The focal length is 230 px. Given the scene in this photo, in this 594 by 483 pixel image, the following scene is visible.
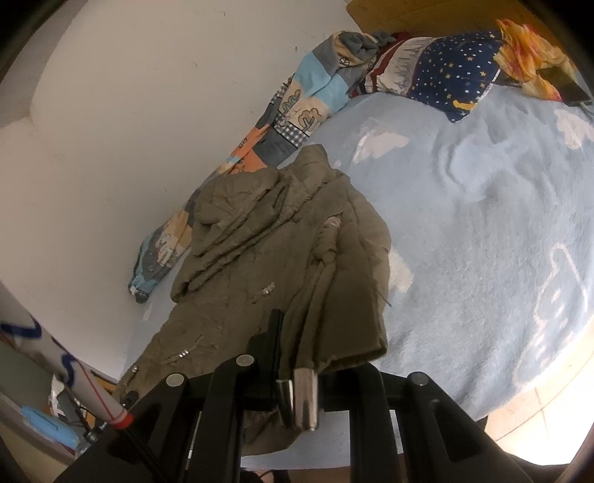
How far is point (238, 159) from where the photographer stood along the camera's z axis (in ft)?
2.79

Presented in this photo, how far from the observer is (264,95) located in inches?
39.86

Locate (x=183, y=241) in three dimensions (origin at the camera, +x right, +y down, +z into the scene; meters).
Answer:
(-0.503, -0.069, 0.967)

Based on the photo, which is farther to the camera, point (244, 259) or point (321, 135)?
point (321, 135)

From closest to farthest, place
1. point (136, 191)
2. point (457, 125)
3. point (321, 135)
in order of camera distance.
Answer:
point (457, 125)
point (321, 135)
point (136, 191)

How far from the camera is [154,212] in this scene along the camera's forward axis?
136.8cm

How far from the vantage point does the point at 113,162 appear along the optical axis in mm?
1071

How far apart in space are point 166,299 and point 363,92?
1.11 m

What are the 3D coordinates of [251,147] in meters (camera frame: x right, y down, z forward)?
(-0.169, -0.439, 0.841)

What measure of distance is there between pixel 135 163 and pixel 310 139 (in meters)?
1.17

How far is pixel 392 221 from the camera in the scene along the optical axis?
26.6cm

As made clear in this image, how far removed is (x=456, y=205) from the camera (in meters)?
0.21

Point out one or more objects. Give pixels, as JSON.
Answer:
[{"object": "white pole", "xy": [74, 367]}, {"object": "starry pillow", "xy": [445, 74]}]

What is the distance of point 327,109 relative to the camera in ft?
2.21

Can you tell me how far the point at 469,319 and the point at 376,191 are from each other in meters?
0.23

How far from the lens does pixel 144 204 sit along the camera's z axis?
131.6cm

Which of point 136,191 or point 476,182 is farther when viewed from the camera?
point 136,191

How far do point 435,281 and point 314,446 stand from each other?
214 mm
